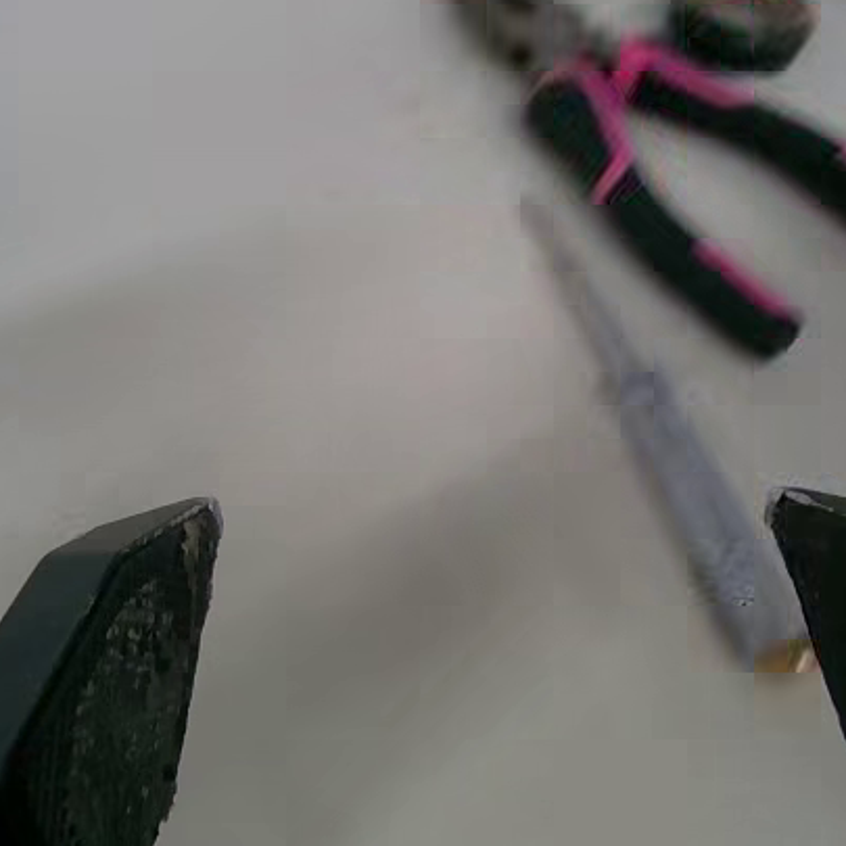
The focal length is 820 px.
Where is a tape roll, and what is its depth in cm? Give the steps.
Position in the image: (742, 15)
Endpoints: (671, 14), (815, 14)
Size in pixels = 815 - 671 = 144 px
Actual size ≈ 4.2 cm
Depth = focal length · actual size / size in pixels = 820 · 4.2 / 144 = 23.9 cm
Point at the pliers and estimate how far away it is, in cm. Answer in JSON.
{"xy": [590, 72], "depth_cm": 21.2}
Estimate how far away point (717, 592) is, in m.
0.150
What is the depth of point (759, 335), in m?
0.178
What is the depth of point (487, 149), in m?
0.205
